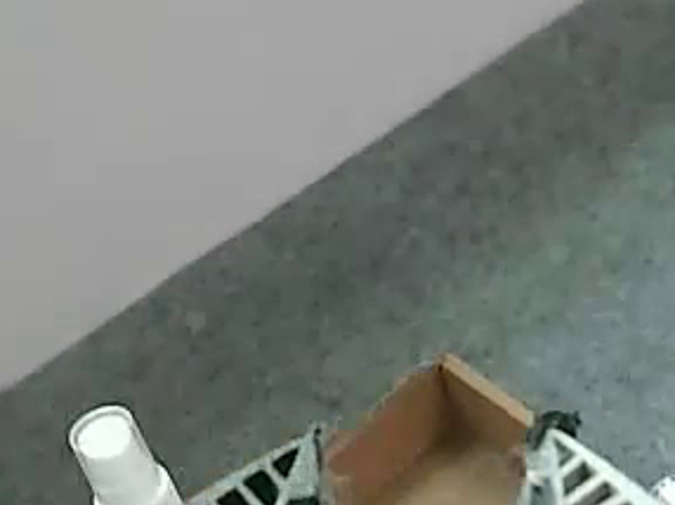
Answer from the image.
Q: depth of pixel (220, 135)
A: Around 0.503 m.
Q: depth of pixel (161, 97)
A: Around 0.475 m.
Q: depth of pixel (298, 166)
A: Around 0.538 m.
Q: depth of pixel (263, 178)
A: Around 0.530 m.
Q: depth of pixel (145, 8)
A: Around 0.449 m.
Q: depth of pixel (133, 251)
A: Around 0.512 m.
